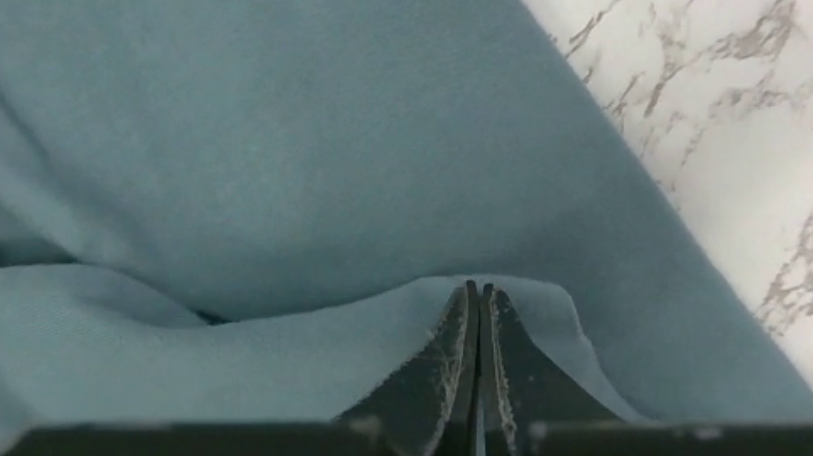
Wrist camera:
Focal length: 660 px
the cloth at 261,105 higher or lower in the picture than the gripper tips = higher
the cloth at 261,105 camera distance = 16.2 centimeters
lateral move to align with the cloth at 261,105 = left by 5.4 centimeters
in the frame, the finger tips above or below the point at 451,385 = above
